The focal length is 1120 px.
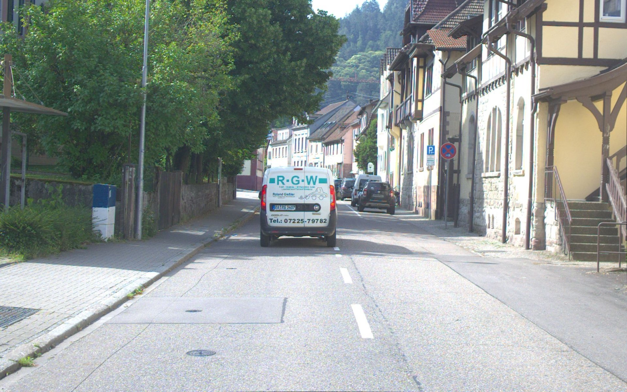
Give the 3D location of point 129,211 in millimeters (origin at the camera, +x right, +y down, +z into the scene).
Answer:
(-3980, 413, 24480)

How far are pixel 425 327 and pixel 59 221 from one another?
9.37 m

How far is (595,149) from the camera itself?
2688cm

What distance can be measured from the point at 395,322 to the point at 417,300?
2.36m

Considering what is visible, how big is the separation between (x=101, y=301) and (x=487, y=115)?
2579 centimetres

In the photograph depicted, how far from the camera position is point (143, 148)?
26.1 meters

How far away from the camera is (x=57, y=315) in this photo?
11876mm

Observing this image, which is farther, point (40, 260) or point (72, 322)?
point (40, 260)

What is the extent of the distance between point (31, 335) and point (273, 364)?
8.29 ft

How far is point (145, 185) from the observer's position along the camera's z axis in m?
24.8

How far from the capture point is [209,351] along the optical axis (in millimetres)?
10042

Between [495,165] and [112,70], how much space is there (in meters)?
14.6

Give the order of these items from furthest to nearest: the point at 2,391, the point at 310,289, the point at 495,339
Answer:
the point at 310,289 → the point at 495,339 → the point at 2,391

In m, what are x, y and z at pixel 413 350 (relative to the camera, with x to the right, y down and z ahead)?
(0.93, 1.44, 10.22)

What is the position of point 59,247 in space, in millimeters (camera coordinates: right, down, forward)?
(-4293, 944, 19054)

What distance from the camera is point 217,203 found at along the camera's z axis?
44.5 metres

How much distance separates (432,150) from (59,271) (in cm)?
4044

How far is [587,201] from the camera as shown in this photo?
2682 cm

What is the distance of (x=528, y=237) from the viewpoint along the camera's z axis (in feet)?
95.3

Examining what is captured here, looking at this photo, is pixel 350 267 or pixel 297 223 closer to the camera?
pixel 350 267

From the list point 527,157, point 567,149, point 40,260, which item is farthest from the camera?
point 527,157

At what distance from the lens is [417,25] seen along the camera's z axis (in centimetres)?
5633

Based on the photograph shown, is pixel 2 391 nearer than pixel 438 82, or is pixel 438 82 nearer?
pixel 2 391
